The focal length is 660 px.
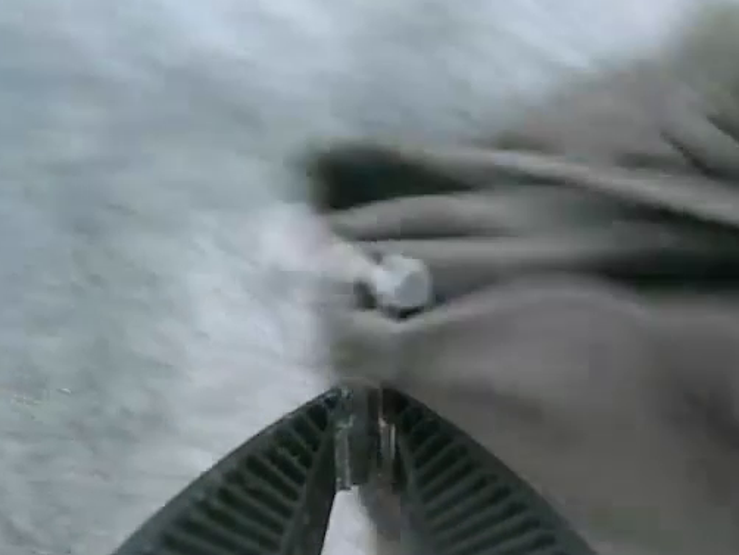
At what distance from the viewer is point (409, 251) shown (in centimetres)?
14.0

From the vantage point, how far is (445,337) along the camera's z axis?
0.472 ft

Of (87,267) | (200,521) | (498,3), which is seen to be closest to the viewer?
(200,521)

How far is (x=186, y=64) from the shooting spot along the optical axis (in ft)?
0.433

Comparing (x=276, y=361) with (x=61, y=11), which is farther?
(x=276, y=361)

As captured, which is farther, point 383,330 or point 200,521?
point 383,330

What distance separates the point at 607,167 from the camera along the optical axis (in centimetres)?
13.2

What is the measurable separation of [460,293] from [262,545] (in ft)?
0.233

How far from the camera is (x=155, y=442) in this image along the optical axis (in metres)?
0.165

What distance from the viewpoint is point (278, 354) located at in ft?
0.510

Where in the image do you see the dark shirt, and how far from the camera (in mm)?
(636,384), 144 mm

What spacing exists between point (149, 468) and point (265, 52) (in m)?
0.104

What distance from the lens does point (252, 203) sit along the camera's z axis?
0.143 m

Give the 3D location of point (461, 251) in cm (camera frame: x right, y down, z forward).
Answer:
(1.9, -0.6, 13.9)

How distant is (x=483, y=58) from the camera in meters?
0.131

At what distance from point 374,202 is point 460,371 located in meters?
0.042

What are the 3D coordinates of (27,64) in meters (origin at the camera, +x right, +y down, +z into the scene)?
(-0.065, -0.041, 0.133)
